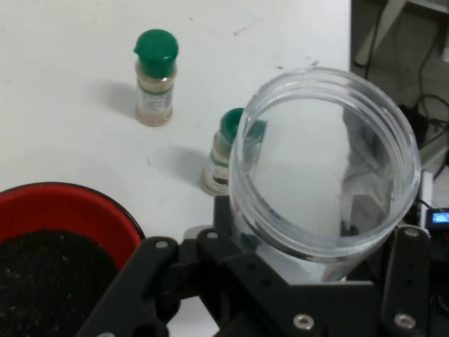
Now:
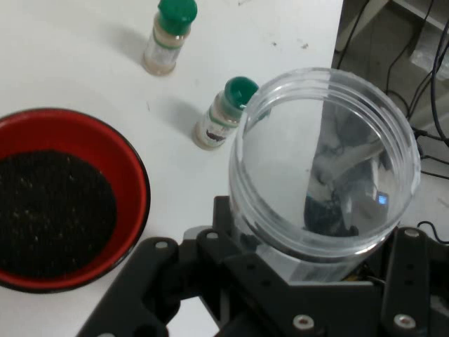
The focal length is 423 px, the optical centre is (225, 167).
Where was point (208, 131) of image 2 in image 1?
[214, 176]
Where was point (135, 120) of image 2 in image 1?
[136, 178]
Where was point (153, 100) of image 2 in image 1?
[153, 153]
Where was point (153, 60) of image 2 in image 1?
[146, 110]
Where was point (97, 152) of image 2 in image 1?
[91, 222]
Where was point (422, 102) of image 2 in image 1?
out of view
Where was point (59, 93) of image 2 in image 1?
[49, 165]
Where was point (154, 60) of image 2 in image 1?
[147, 110]
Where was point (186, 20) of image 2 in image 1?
[168, 58]
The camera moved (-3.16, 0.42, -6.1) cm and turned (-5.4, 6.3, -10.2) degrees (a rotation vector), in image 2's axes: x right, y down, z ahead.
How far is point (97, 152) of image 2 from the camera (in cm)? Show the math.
Match in image 1: (91, 222)
Lens distortion: small
Corrected for the turn = (91, 222) rotated by (5.4, -6.3, 10.2) degrees = (34, 154)
Parallax in x = 34 - 97 = -63 px
Pixels from centre = 34 - 225 = -191 px
Depth = (focal length * move right - pixels from centre * move ahead) / parallax = (423 * (-3.16) - (-191) * (-6.1)) / (-63) = (-1336.68 - 1165.1) / (-63) = -2501.78 / (-63) = 39.7 cm
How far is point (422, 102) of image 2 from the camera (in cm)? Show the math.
Match in image 1: out of view, so can't triangulate
Depth: about 138.9 cm
